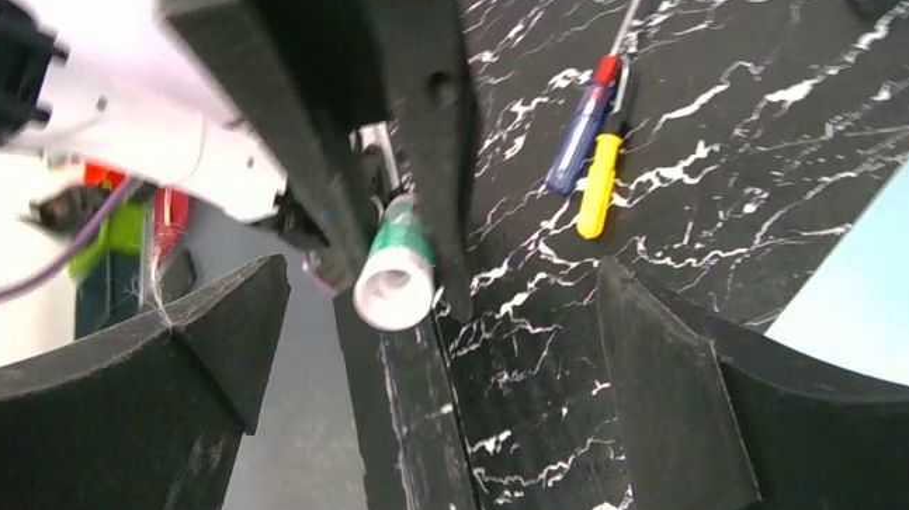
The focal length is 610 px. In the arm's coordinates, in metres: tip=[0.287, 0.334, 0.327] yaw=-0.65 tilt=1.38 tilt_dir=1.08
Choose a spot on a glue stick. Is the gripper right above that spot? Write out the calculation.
Glue stick: at (396, 285)
Where the gripper would land: (782, 388)
Error right in the image ~ -0.020 m
Error up in the image ~ 0.000 m
Image right, in the arm's axes = (cos(yaw), sin(yaw)) = (cos(-0.65), sin(-0.65)) = (0.796, -0.605)
Image up, in the arm's axes = (-sin(yaw), cos(yaw)) = (0.605, 0.796)
Move = error right * image right + error up * image up = -0.020 * (0.796, -0.605) + 0.000 * (0.605, 0.796) = (-0.016, 0.012) m
New position = tip + move = (0.287, 0.334) + (-0.016, 0.012) = (0.271, 0.346) m
Distance to move = sqrt((-0.016)**2 + 0.012**2) = 0.02000 m
Lined up (within 0.02 m)? 0.02000 >= 0.02, so no
